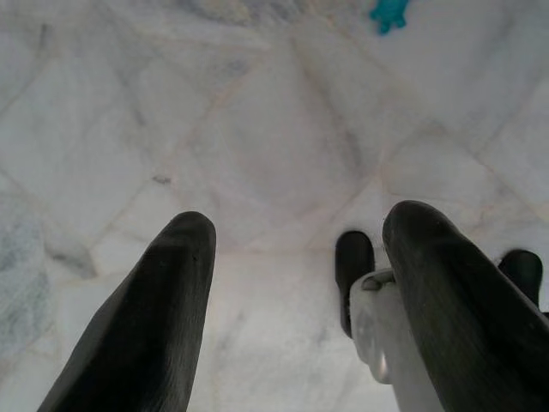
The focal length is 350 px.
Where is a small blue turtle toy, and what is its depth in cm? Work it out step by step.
Location: (388, 13)
Endpoints: (371, 17), (404, 17)
Apparent size = 404 - 371 = 33 px
True size ≈ 5.8 cm
Distance from the camera = focal length * true size / apparent size = 350 * 5.8 / 33 = 61.5 cm
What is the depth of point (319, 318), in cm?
64.3
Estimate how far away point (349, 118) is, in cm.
63.3
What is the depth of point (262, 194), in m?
0.648
